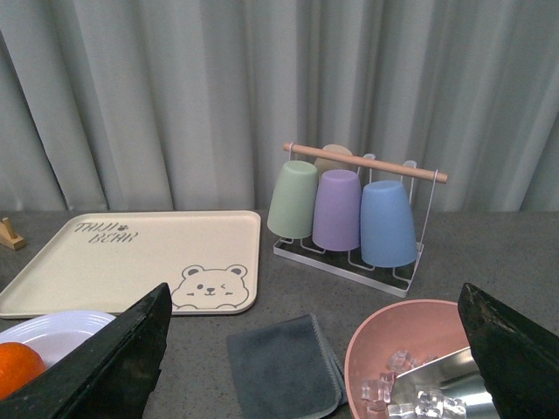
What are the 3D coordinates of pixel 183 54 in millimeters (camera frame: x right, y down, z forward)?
(-164, -272, 590)

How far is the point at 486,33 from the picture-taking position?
58.7 cm

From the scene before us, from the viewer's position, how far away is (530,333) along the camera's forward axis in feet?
0.251

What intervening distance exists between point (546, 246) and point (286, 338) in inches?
20.57

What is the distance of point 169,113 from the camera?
658mm

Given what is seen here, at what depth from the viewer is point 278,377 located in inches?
15.77

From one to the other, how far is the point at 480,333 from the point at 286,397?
13.37 inches

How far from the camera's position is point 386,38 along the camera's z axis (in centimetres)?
62.4

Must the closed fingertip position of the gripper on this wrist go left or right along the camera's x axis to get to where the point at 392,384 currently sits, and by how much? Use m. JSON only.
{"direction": "right", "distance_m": 0.106}

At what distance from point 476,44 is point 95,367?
0.735m

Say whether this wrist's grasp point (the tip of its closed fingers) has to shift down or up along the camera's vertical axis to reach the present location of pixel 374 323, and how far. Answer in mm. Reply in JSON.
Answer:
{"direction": "down", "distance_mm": 92}

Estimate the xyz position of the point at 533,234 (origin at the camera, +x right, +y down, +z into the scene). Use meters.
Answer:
(0.489, 0.040, 0.665)

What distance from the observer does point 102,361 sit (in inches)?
2.70

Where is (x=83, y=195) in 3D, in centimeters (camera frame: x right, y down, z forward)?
(-41.8, -4.0, 73.5)

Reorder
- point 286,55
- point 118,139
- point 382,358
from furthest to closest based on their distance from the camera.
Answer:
point 118,139 > point 286,55 > point 382,358

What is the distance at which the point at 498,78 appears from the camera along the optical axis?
2.036 ft

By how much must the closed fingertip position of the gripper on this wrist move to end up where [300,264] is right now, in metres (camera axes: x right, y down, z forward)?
(0.026, 0.064, 0.490)

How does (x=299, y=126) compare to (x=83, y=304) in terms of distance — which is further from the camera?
(x=299, y=126)

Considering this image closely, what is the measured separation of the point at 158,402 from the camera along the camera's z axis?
381 mm

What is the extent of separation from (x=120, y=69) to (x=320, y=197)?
0.407 meters

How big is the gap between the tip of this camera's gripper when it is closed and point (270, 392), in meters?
0.336

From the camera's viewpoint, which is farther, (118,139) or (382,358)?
(118,139)

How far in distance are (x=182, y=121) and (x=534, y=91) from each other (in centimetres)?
66.0

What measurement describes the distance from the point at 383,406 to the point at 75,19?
28.17 inches

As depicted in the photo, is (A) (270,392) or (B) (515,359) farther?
(A) (270,392)

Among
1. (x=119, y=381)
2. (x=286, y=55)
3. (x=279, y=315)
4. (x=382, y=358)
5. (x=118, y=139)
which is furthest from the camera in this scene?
(x=118, y=139)

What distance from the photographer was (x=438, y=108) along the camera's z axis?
68.0 centimetres
